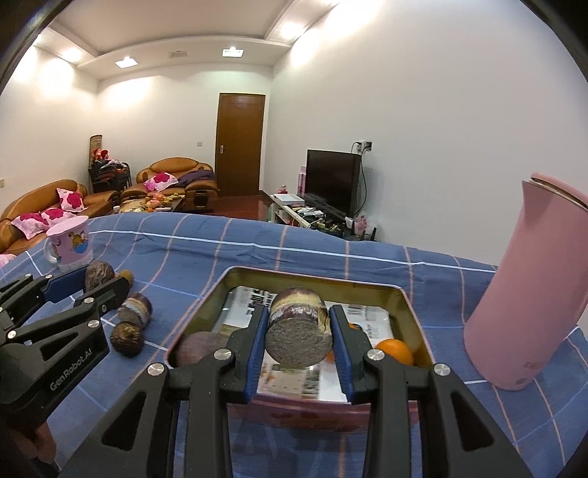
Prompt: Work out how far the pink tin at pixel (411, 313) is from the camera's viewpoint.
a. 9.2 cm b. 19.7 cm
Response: b

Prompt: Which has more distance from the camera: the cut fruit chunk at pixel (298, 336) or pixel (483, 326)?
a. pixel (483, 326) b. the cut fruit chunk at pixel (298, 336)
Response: a

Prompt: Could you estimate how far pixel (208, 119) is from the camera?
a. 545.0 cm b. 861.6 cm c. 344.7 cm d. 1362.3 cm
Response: c

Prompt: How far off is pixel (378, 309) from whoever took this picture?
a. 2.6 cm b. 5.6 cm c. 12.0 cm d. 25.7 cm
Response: d

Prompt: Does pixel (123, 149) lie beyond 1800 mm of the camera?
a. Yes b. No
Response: a

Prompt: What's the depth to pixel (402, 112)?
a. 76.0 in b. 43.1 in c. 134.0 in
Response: b

